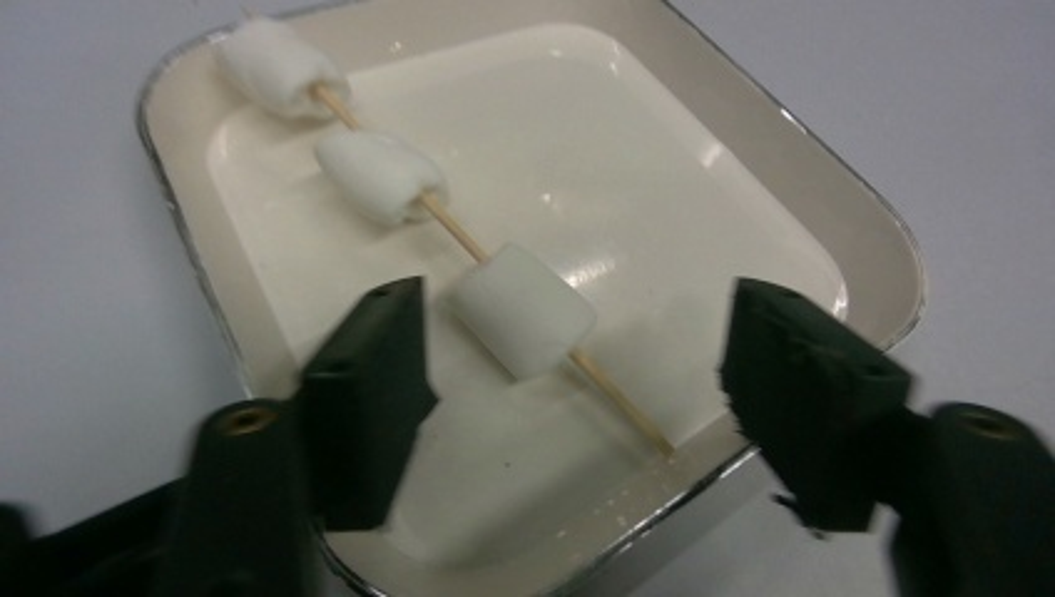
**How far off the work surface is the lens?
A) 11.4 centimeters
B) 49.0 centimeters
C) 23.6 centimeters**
A

